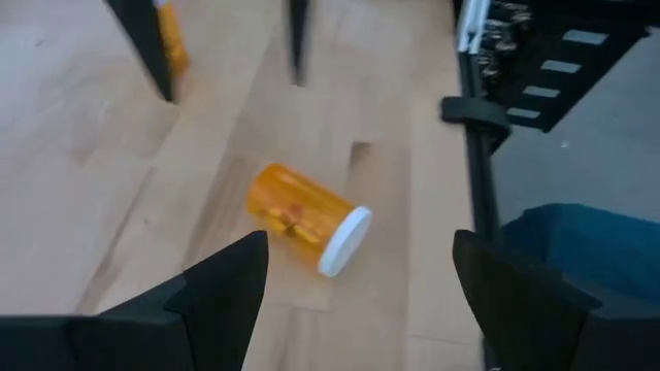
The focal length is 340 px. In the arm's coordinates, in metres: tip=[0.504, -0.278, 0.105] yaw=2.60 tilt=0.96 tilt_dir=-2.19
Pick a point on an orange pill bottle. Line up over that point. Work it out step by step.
Orange pill bottle: at (305, 214)
Going straight down, the gripper lands at: (331, 320)
Error right in the image ≈ -0.019 m
Error up in the image ≈ 0.047 m
Image right, in the arm's axes = (cos(yaw), sin(yaw)) = (cos(2.60), sin(2.60)) = (-0.857, 0.516)
Image up, in the arm's axes = (-sin(yaw), cos(yaw)) = (-0.516, -0.857)
Move = error right * image right + error up * image up = -0.019 * (-0.857, 0.516) + 0.047 * (-0.516, -0.857) = (-0.008, -0.050) m
Target = tip + move = (0.504, -0.278) + (-0.008, -0.050) = (0.496, -0.328) m
Distance to move = sqrt((-0.008)^2 + (-0.050)^2) = 0.051 m
Lined up already (within 0.02 m)? 0.051 >= 0.02, so no
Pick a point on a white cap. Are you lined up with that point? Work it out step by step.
White cap: at (349, 235)
Going straight down, the gripper lands at: (331, 320)
Error right in the image ≈ 0.004 m
Error up in the image ≈ 0.033 m
Image right, in the arm's axes = (cos(yaw), sin(yaw)) = (cos(2.60), sin(2.60)) = (-0.857, 0.516)
Image up, in the arm's axes = (-sin(yaw), cos(yaw)) = (-0.516, -0.857)
Move = error right * image right + error up * image up = 0.004 * (-0.857, 0.516) + 0.033 * (-0.516, -0.857) = (-0.020, -0.026) m
Target = tip + move = (0.504, -0.278) + (-0.020, -0.026) = (0.484, -0.304) m
Distance to move = sqrt((-0.020)^2 + (-0.026)^2) = 0.033 m
Lined up (within 0.02 m)? 0.033 >= 0.02, so no
